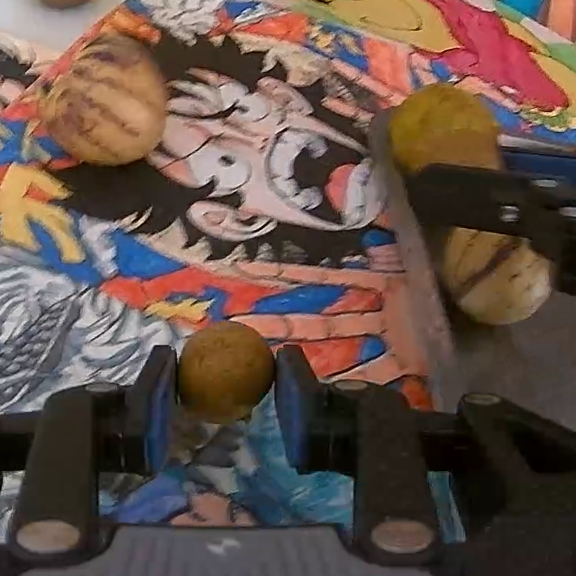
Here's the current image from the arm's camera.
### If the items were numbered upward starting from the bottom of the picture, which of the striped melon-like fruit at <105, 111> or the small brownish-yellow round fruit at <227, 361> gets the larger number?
the striped melon-like fruit

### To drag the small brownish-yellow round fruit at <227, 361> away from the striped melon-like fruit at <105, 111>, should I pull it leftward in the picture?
no

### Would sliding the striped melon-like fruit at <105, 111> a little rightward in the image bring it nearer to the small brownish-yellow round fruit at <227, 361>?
yes

